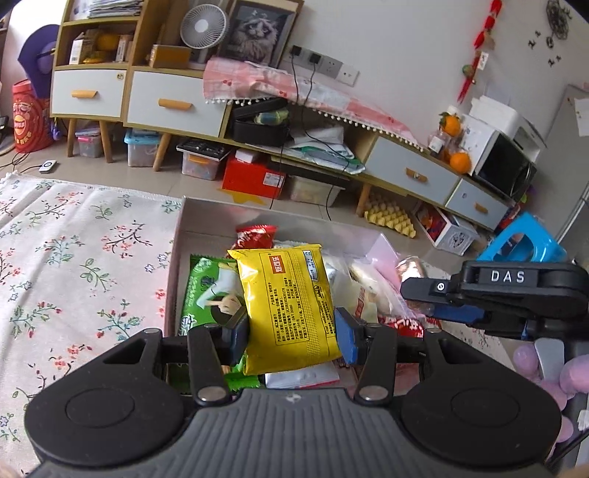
Prompt: Nearer to camera: the yellow snack packet seen at [287, 305], or the green packet seen at [206, 290]?
Response: The yellow snack packet

Prompt: In this photo, does the pink box seen at [176, 257] lie less than 9.4 centimeters from the point the shot was taken from? (Y/N)
Response: N

Prompt: Which one is more in the foreground, the floral cloth seen at [73, 264] or the blue stool seen at [522, 246]?
Response: The floral cloth

Prompt: Estimate how far from the lens the surface at [427, 248] is. Measure in centimeters.
Response: About 122 centimeters

